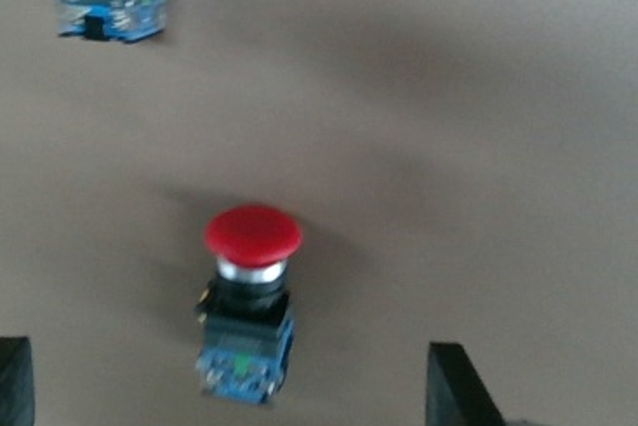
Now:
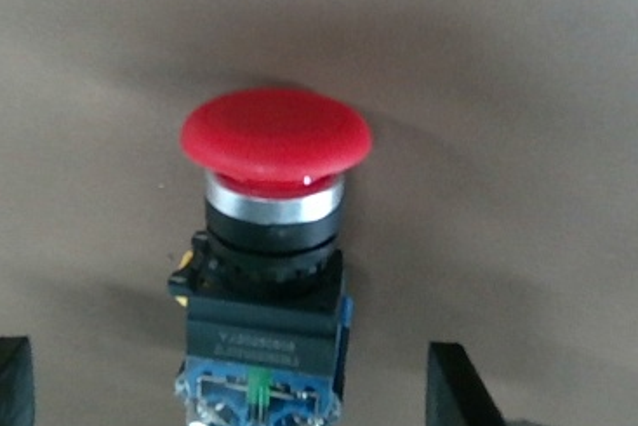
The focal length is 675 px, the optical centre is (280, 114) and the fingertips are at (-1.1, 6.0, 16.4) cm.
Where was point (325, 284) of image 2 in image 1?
[277, 312]
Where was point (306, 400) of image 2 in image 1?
[265, 373]
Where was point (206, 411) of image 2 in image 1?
[211, 378]
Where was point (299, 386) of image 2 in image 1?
[262, 366]
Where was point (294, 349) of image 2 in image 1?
[259, 346]
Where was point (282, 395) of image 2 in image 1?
[252, 370]
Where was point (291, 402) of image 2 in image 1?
[257, 374]
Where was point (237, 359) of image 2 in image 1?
[229, 350]
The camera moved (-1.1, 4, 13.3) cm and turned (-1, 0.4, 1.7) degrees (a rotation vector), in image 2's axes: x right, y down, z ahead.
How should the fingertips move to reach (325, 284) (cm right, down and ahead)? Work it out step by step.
In image 1: (277, 312)
Lens distortion: small
Without the rotation = (277, 312) rotated by (1, -0.4, -1.7) degrees = (278, 299)
Shift in x = 278 - 325 = -47 px
Pixels from centre = 278 - 280 = -2 px
Depth = (focal length · move right - pixels from centre · move ahead) / shift = (675 · (-1.1) - (-2) · 13.3) / (-47) = (-742.5 - (-26.6)) / (-47) = -715.9 / (-47) = 15.2 cm
Right of the camera = (x - centre x) · depth / focal length = (325 - 280) · 15.2 / 675 = 1.0 cm
Down from the camera = (y - centre y) · depth / focal length = (284 - 114) · 15.2 / 675 = 3.8 cm
From the fingertips = (right, down, depth) - fingertips = (1.0, 3.8, 15.2) - (-1.1, 6.0, 16.4) = (2.1, -2.2, -1.2) cm
Between the fingers? no
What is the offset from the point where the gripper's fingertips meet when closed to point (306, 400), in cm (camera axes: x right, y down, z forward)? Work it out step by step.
In image 1: (265, 373)
Lens distortion: small
Without the rotation = (265, 373) rotated by (1, -0.4, -1.7) degrees = (268, 360)
Shift in y = 360 - 400 = -40 px
Pixels from centre = 360 - 114 = 246 px
Depth = (focal length · move down - pixels from centre · move ahead) / shift = (675 · 4 - 246 · 13.3) / (-40) = (2700 - 3271.8) / (-40) = -571.8 / (-40) = 14.3 cm
Right of the camera = (x - centre x) · depth / focal length = (306 - 280) · 14.3 / 675 = 0.6 cm
Down from the camera = (y - centre y) · depth / focal length = (400 - 114) · 14.3 / 675 = 6.1 cm
From the fingertips = (right, down, depth) - fingertips = (0.6, 6.1, 14.3) - (-1.1, 6.0, 16.4) = (1.7, 0.1, -2.1) cm
Between the fingers? yes
